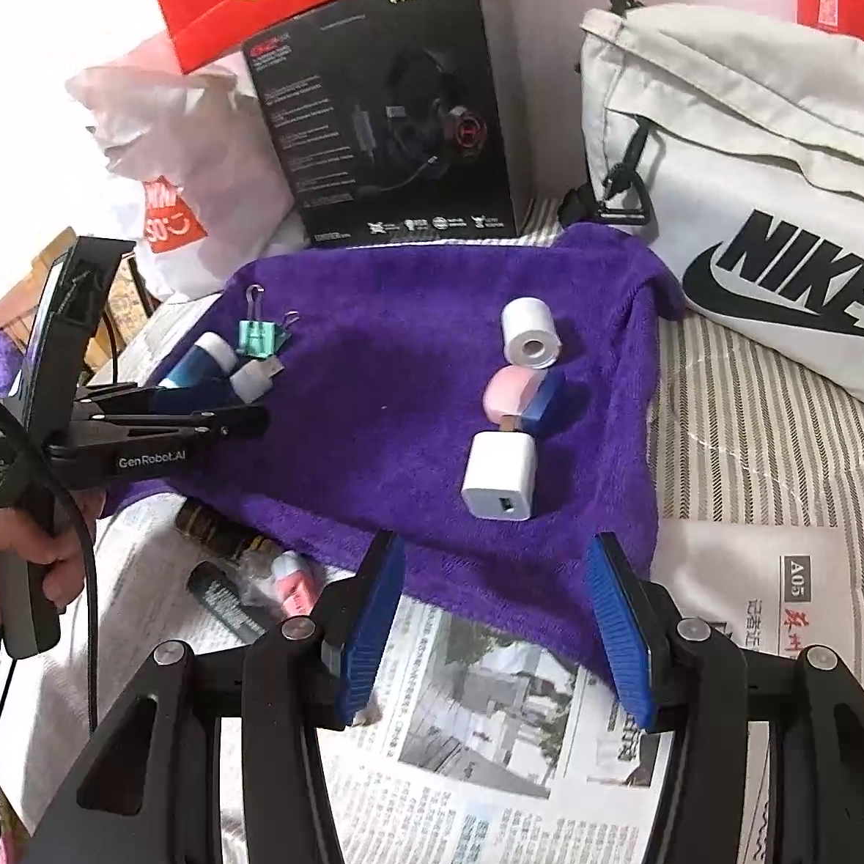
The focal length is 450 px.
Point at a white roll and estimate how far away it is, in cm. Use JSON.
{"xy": [529, 327], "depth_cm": 23.0}
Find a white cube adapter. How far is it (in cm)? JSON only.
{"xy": [500, 466], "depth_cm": 18.1}
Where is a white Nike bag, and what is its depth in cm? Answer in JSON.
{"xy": [838, 208], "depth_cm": 15.0}
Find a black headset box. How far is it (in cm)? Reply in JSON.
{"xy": [390, 92], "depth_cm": 26.4}
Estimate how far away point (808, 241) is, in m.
0.17
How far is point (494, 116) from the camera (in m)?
0.27
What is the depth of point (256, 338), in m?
0.30
